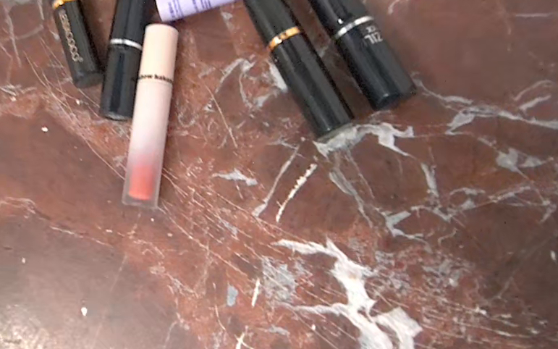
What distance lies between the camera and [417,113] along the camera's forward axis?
0.260 metres

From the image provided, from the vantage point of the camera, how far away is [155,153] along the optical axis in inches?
9.85

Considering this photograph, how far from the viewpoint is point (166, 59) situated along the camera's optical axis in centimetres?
25.2

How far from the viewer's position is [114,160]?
263 millimetres

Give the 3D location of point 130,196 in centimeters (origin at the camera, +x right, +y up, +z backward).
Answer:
(-7.7, -1.2, -25.1)

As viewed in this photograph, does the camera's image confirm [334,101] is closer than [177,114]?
Yes

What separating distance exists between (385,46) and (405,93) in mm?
22

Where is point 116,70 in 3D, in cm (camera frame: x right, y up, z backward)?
(-8.6, 5.1, -25.0)

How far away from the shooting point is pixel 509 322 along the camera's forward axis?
24.9cm

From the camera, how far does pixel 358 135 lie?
260 mm

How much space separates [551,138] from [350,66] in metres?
0.084

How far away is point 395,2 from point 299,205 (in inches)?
4.18

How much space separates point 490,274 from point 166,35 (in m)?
0.175

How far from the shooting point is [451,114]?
10.22 inches

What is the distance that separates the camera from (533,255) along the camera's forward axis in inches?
9.92

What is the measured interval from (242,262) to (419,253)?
0.077 meters

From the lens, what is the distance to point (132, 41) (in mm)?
252

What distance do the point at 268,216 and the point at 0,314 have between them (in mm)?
156

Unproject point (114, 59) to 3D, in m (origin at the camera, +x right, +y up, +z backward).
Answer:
(-0.087, 0.057, -0.250)
